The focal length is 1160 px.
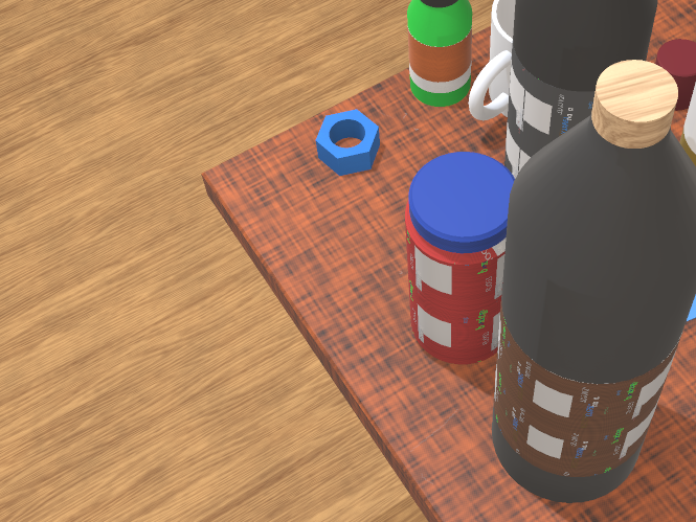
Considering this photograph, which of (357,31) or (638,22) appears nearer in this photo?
(638,22)

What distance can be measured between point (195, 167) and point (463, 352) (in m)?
0.96

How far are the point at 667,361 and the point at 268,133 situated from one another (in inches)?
44.63

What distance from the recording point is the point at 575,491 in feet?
2.13

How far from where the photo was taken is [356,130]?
2.656ft

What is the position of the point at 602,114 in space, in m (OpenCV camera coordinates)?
(0.094, -0.054, 0.427)

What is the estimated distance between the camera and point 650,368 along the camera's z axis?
1.754 feet

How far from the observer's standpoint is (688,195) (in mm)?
459

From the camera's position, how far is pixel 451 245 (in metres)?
0.60

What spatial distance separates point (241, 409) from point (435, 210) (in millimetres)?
838

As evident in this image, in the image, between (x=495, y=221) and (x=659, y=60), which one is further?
(x=659, y=60)

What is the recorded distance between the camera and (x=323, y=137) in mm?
794

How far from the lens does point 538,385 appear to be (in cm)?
55.8

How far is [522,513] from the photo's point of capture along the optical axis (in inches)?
26.16

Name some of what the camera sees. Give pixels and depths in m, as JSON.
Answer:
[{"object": "jar", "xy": [457, 254], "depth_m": 0.612}, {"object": "nut", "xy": [348, 129], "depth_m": 0.811}, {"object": "bottle", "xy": [597, 288], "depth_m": 0.468}]

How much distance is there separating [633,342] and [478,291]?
14.6 centimetres

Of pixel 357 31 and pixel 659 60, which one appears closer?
pixel 659 60

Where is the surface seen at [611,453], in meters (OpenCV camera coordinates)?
(0.139, 0.102, 0.610)
